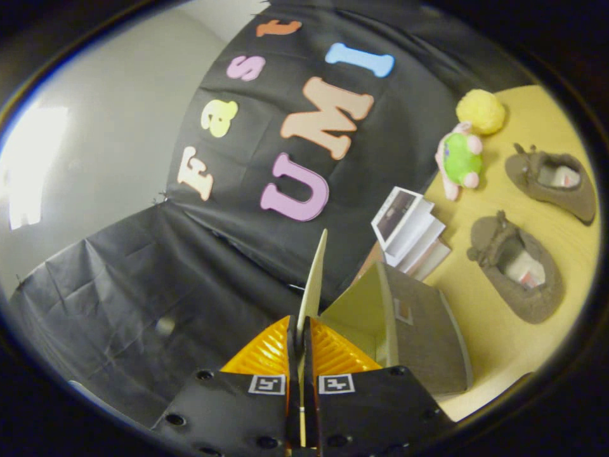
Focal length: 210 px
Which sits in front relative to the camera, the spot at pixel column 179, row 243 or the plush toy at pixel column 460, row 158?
The plush toy at pixel column 460, row 158
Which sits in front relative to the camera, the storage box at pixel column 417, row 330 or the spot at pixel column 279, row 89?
The storage box at pixel column 417, row 330
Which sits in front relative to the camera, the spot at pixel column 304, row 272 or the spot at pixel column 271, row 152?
The spot at pixel column 271, row 152
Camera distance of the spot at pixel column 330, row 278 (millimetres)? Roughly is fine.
Roughly 1107 millimeters
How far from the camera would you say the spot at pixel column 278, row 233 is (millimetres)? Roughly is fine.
Roughly 1076 millimeters
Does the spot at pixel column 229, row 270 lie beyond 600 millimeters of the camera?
Yep
